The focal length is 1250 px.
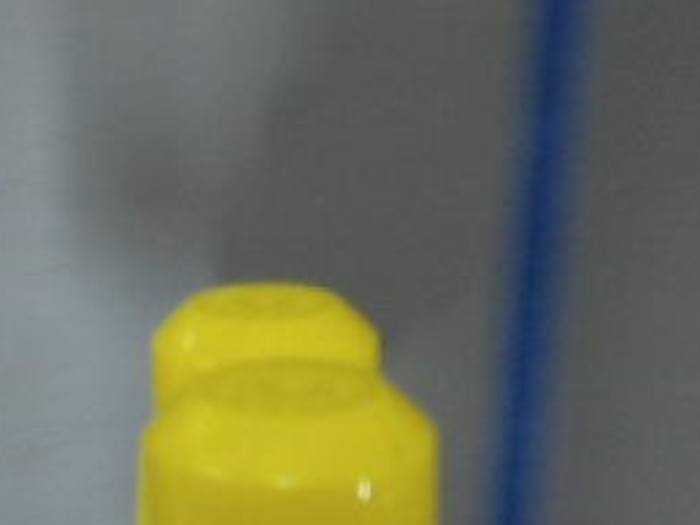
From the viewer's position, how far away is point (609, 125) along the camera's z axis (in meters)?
0.27

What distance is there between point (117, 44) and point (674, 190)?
11.9 cm

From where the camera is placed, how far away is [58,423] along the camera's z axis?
0.27 meters

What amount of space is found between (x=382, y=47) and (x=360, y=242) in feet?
0.13

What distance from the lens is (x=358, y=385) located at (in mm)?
127

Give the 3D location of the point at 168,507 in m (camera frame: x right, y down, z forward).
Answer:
(-0.018, 0.024, 0.123)

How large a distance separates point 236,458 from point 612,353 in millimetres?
171

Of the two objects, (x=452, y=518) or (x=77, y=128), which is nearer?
(x=77, y=128)

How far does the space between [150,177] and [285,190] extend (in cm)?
2.8

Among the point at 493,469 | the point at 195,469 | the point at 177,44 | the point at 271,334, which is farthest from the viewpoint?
the point at 493,469

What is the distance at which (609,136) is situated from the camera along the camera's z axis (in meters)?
0.27

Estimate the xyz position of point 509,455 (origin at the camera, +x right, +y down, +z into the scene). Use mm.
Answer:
(33, 41, 275)

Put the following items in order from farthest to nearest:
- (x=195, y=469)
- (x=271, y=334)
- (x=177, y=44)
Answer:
(x=177, y=44) > (x=271, y=334) > (x=195, y=469)

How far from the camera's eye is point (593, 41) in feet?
0.86

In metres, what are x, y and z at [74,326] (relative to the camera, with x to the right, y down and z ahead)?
(-0.058, 0.014, 0.262)

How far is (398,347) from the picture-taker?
10.60 inches

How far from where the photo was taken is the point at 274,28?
25.4cm

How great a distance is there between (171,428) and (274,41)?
14.2cm

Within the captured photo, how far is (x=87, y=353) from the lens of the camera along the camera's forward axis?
26.3 cm

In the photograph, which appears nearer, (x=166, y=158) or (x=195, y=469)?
(x=195, y=469)

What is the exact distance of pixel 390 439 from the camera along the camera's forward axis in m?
0.12

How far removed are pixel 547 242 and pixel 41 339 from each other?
10.8 centimetres

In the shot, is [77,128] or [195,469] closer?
[195,469]
